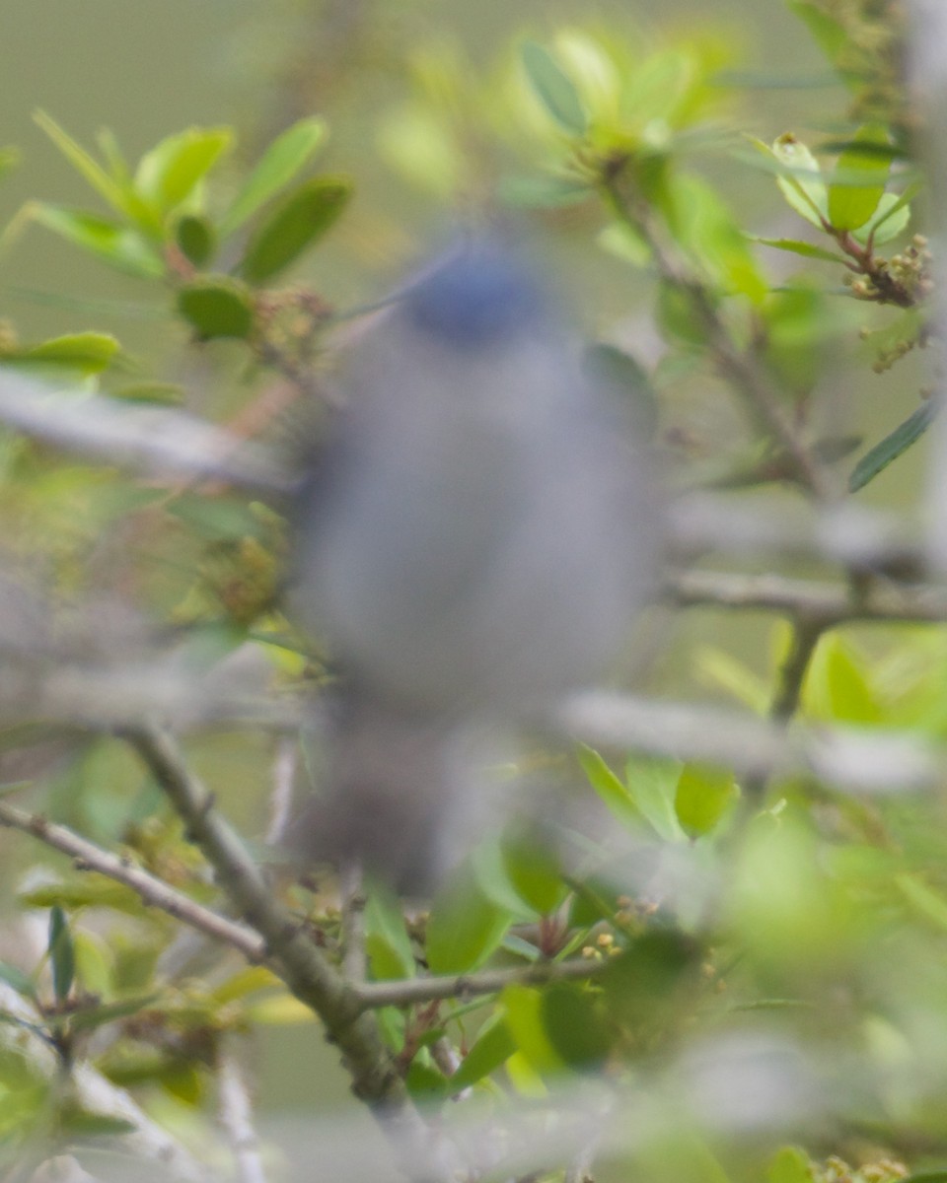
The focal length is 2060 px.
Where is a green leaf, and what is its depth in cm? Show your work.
Pixel: (100, 238)
Opposite edges: (29, 205), (164, 268)
Apparent size = √((164 − 29)² + (268 − 205)²) = 149 px
Physical size ≈ 2.2 cm
Depth = focal length × physical size ÷ apparent size = 2060 × 2.2 ÷ 149 = 30.4 cm
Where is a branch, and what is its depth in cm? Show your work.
Pixel: (756, 741)
Opposite edges: (556, 714), (940, 770)
Apparent size = √((940 − 556)² + (770 − 714)²) = 388 px
Physical size ≈ 4.4 cm
Depth = focal length × physical size ÷ apparent size = 2060 × 4.4 ÷ 388 = 23.4 cm
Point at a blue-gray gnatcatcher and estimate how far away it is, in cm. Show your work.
Pixel: (461, 555)
Opposite edges: (395, 876), (517, 261)
Apparent size = √((517 − 395)² + (876 − 261)²) = 627 px
Physical size ≈ 8.3 cm
Depth = focal length × physical size ÷ apparent size = 2060 × 8.3 ÷ 627 = 27.3 cm
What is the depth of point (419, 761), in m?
0.249
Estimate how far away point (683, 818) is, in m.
0.244
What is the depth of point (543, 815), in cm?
24.8
